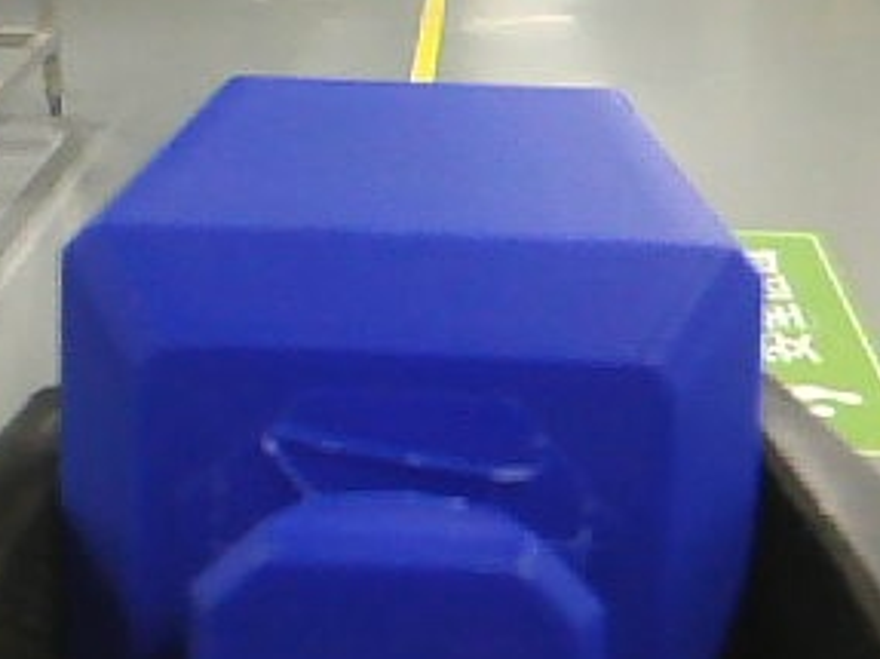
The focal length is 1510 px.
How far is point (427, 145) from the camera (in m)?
0.12
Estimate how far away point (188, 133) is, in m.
0.14
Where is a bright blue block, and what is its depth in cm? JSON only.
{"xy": [452, 292], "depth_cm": 9.5}
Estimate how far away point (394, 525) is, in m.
0.09
